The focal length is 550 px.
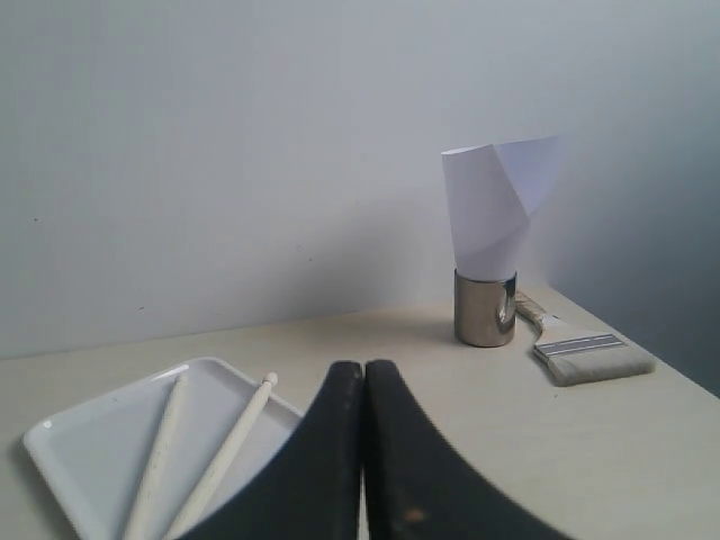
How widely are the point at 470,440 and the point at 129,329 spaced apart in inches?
16.87

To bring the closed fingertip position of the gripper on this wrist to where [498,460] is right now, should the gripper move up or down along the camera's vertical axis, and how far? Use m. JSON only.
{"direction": "down", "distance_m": 0.138}

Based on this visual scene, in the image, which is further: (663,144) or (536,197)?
(663,144)

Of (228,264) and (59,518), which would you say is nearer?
(59,518)

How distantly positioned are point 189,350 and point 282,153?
0.256 m

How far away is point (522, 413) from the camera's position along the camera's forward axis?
50.9 centimetres

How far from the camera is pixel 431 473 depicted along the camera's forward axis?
0.075 meters

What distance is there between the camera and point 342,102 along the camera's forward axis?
628 mm

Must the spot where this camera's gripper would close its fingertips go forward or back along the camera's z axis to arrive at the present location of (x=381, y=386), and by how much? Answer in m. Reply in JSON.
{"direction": "back", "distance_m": 0.018}

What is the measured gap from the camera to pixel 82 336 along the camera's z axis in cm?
66.9

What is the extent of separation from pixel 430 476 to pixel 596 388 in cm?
52.8

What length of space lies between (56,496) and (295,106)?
43.0 cm

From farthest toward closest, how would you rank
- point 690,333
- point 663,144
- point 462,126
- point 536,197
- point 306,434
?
point 690,333 → point 663,144 → point 462,126 → point 536,197 → point 306,434

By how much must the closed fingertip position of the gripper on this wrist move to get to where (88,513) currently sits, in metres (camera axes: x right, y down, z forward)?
(-0.203, 0.164, 0.297)

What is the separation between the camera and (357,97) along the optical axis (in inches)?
24.78

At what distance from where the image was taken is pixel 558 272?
2.510 feet

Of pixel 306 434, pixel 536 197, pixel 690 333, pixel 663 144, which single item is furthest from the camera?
pixel 690 333

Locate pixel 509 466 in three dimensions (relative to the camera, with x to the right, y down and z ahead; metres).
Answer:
(0.120, 0.173, 0.444)

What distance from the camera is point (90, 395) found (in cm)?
57.5

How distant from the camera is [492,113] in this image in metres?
0.666

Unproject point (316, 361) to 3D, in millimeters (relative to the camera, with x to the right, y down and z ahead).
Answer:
(-46, 126, 615)

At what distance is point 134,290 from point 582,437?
0.504 m

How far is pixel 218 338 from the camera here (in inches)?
26.82

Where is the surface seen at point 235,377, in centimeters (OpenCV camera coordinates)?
(-12.8, 13.5, 58.0)

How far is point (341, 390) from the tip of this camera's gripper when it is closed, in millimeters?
22

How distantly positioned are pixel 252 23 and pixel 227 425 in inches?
15.90

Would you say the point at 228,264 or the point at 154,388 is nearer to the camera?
the point at 154,388
